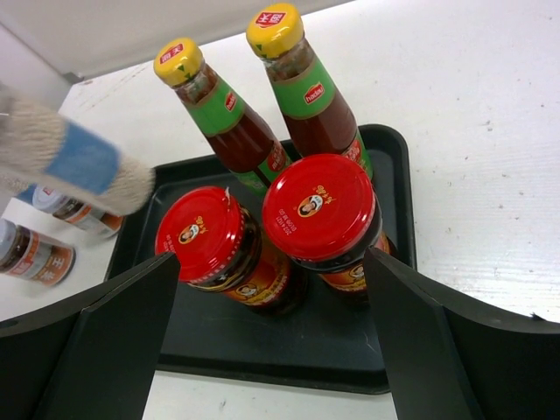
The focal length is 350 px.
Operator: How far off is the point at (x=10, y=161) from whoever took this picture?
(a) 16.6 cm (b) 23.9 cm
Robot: b
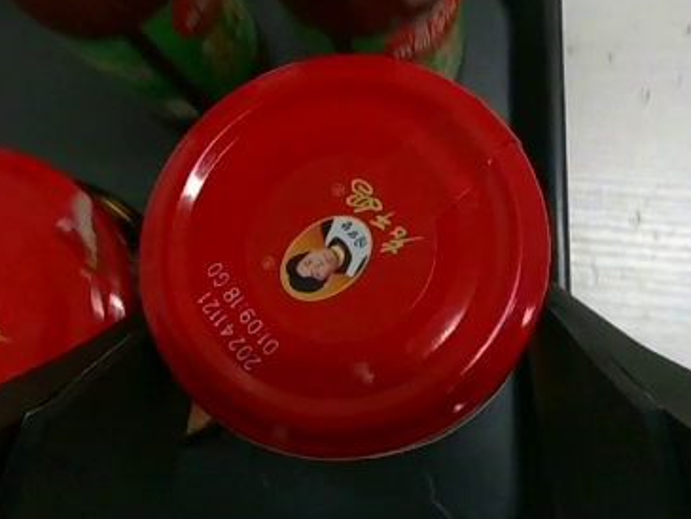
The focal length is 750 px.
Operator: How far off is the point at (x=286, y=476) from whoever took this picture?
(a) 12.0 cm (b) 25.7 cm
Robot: b
